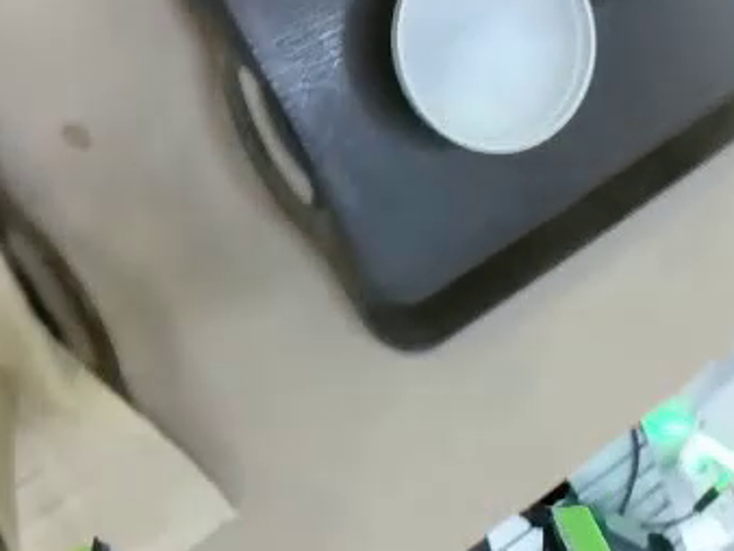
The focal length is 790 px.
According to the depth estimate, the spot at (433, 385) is 19 inches from the camera.
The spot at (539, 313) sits 19 inches from the camera.
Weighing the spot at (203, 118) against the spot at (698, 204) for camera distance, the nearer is the spot at (203, 118).
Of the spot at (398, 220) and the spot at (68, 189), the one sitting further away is the spot at (398, 220).
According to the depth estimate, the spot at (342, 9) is 16 inches from the camera.
